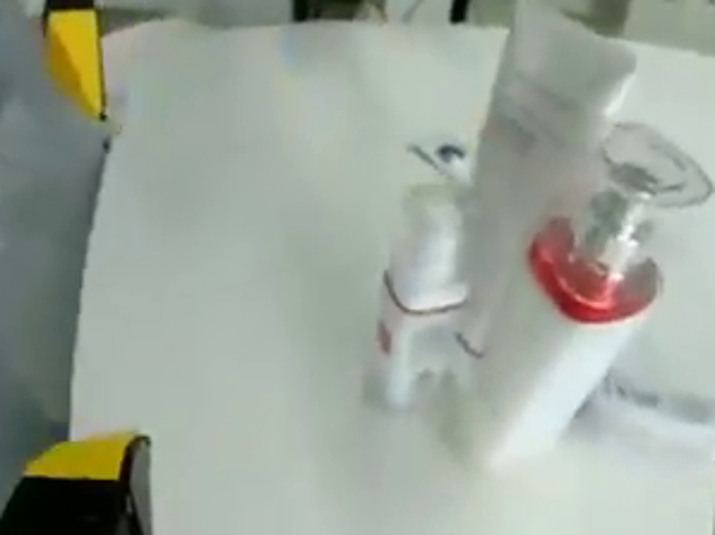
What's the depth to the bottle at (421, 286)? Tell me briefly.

It's about 0.186 m away.

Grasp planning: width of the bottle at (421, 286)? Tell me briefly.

It measures about 0.030 m.

